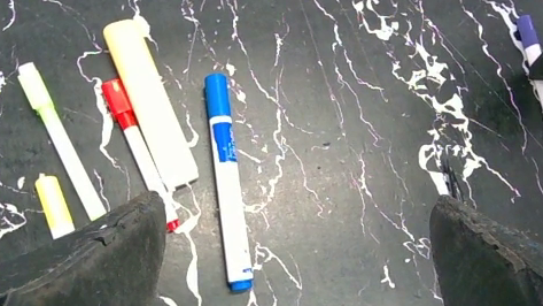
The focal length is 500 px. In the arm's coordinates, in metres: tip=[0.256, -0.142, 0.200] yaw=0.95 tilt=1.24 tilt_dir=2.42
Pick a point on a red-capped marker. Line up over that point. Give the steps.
Red-capped marker: pixel (118, 105)
Spot straight below the gripper: (223, 267)
Gap right in the image ~ -0.073 m
Gap up in the image ~ 0.099 m
Image right, in the arm's axes = (cos(yaw), sin(yaw)) = (cos(0.95), sin(0.95)) = (0.582, 0.813)
Image up, in the arm's axes = (-sin(yaw), cos(yaw)) = (-0.813, 0.582)
Move = gap right * image right + gap up * image up = -0.073 * (0.582, 0.813) + 0.099 * (-0.813, 0.582) = (-0.123, -0.002) m
Goal = tip + move = (0.256, -0.142) + (-0.123, -0.002) = (0.133, -0.144) m
Distance to move = sqrt((-0.123)**2 + (-0.002)**2) = 0.123 m
Already lined up (within 0.02 m)? 0.123 >= 0.02, so no
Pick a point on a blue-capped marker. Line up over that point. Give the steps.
Blue-capped marker: pixel (217, 82)
Spot straight below the gripper: (223, 267)
Gap right in the image ~ -0.013 m
Gap up in the image ~ 0.121 m
Image right, in the arm's axes = (cos(yaw), sin(yaw)) = (cos(0.95), sin(0.95)) = (0.582, 0.813)
Image up, in the arm's axes = (-sin(yaw), cos(yaw)) = (-0.813, 0.582)
Move = gap right * image right + gap up * image up = -0.013 * (0.582, 0.813) + 0.121 * (-0.813, 0.582) = (-0.106, 0.060) m
Goal = tip + move = (0.256, -0.142) + (-0.106, 0.060) = (0.150, -0.082) m
Distance to move = sqrt((-0.106)**2 + 0.060**2) = 0.122 m
Already lined up (within 0.02 m)? 0.122 >= 0.02, so no
